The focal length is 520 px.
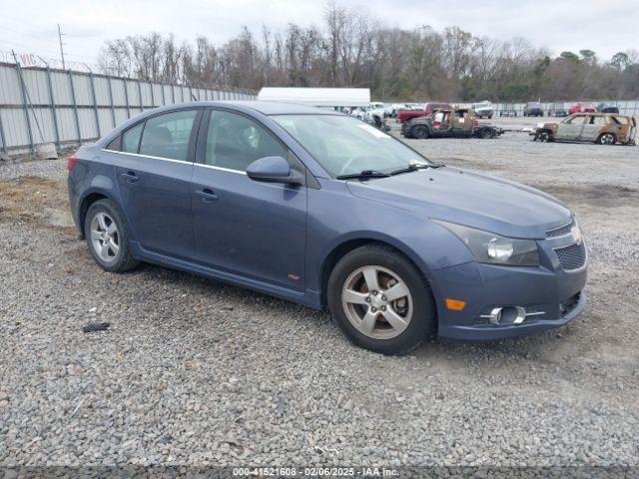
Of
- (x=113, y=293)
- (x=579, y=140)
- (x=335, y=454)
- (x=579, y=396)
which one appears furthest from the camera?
(x=579, y=140)

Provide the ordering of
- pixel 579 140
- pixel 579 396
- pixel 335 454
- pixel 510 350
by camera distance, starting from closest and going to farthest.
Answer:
pixel 335 454
pixel 579 396
pixel 510 350
pixel 579 140

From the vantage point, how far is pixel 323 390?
3.02m

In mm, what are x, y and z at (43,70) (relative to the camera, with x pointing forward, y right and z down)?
(15336, -8097, -4964)

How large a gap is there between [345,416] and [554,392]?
126 cm

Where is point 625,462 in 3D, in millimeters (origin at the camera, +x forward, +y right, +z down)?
(2463, 1441, 1051)

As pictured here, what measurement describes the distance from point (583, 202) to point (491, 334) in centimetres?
760

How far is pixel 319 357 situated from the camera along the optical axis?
3398 millimetres

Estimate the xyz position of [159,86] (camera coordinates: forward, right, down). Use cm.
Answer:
(2369, -726, -694)

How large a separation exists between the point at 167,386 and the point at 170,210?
168 centimetres

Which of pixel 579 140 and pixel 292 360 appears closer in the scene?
pixel 292 360

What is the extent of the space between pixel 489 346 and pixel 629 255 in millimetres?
3332

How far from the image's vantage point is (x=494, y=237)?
307cm

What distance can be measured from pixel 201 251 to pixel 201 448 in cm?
192

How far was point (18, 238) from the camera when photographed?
6.21 m

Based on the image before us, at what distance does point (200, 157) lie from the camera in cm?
416

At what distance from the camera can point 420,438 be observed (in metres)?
2.62

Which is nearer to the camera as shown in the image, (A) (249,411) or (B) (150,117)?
(A) (249,411)

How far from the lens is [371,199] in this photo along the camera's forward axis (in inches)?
133

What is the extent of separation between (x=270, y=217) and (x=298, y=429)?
1543 millimetres

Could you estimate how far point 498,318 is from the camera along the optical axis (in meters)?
3.15

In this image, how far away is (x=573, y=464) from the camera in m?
2.45

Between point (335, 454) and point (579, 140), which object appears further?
point (579, 140)
